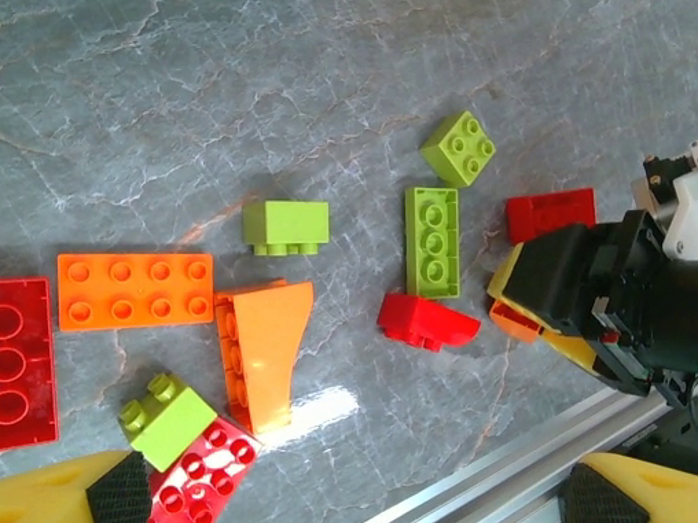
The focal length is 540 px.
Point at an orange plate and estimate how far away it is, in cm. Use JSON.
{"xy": [138, 290], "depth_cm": 23.1}
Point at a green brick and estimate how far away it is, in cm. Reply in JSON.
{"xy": [432, 239], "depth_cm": 31.6}
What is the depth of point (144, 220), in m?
0.241
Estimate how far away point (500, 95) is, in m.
0.350
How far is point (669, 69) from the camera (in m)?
0.448
